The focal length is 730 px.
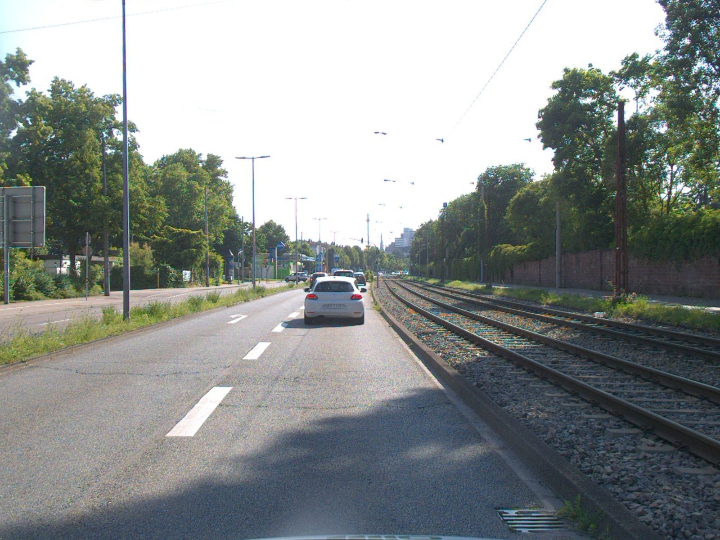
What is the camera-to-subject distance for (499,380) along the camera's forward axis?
9.94m

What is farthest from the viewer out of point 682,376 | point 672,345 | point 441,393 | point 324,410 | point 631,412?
point 672,345

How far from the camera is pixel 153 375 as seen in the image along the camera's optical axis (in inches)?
431

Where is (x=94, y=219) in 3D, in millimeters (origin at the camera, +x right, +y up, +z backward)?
(-17893, 3242, -48592)

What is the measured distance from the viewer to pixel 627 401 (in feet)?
27.4

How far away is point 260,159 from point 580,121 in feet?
65.3

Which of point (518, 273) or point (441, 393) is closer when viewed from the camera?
point (441, 393)

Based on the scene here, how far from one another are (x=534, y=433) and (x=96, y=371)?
7.30 metres

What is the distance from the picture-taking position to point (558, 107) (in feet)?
138

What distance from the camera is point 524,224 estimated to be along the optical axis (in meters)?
56.1

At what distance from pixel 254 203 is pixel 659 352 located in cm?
3693

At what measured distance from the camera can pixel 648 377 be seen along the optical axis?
403 inches

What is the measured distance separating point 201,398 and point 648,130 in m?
34.2

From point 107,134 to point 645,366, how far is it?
50.3 m

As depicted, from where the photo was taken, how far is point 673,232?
32.6 metres

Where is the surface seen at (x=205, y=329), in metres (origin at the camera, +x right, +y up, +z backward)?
(-4.28, -1.58, -20.09)

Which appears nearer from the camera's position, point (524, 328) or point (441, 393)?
point (441, 393)

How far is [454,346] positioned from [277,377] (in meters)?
4.83

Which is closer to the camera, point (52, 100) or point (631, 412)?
point (631, 412)

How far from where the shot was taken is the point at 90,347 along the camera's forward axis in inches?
571

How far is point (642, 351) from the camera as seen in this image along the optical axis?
43.2ft

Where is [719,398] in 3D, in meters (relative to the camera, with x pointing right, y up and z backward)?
(4.10, -1.39, -8.37)

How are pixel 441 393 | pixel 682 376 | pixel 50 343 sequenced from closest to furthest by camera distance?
pixel 441 393 → pixel 682 376 → pixel 50 343
